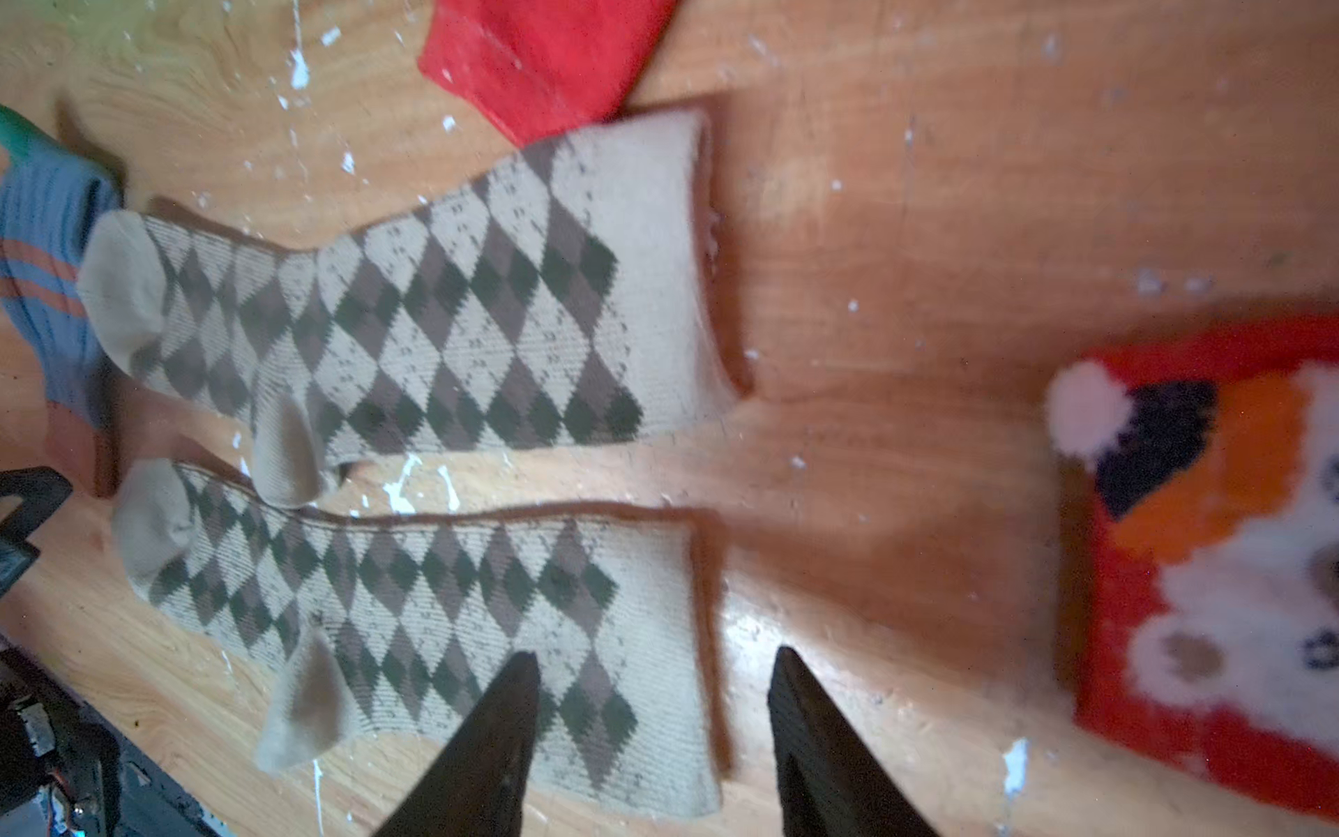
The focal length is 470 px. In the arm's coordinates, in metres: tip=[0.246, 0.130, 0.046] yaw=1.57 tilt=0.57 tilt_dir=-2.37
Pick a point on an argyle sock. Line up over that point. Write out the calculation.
Argyle sock: at (504, 318)
Going straight down, the gripper lands at: (712, 603)
Gap right in the image ~ -0.068 m
Gap up in the image ~ 0.074 m
Image right, in the arm's axes = (cos(yaw), sin(yaw)) = (cos(1.57), sin(1.57)) = (0.001, 1.000)
Image up, in the arm's axes = (-sin(yaw), cos(yaw)) = (-1.000, 0.001)
Move = gap right * image right + gap up * image up = -0.068 * (0.001, 1.000) + 0.074 * (-1.000, 0.001) = (-0.074, -0.068) m
New position = tip + move = (0.246, 0.130) + (-0.074, -0.068) = (0.172, 0.062) m
Length of the move = sqrt((-0.074)**2 + (-0.068)**2) = 0.100 m
Already lined up (within 0.02 m)? 0.100 >= 0.02, so no
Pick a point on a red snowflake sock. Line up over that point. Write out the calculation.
Red snowflake sock: at (541, 62)
Going straight down, the gripper lands at: (712, 603)
Gap right in the image ~ -0.048 m
Gap up in the image ~ 0.138 m
Image right, in the arm's axes = (cos(yaw), sin(yaw)) = (cos(1.57), sin(1.57)) = (0.001, 1.000)
Image up, in the arm's axes = (-sin(yaw), cos(yaw)) = (-1.000, 0.001)
Move = gap right * image right + gap up * image up = -0.048 * (0.001, 1.000) + 0.138 * (-1.000, 0.001) = (-0.138, -0.048) m
New position = tip + move = (0.246, 0.130) + (-0.138, -0.048) = (0.108, 0.082) m
Length of the move = sqrt((-0.138)**2 + (-0.048)**2) = 0.146 m
Already lined up (within 0.02 m)? 0.146 >= 0.02, so no
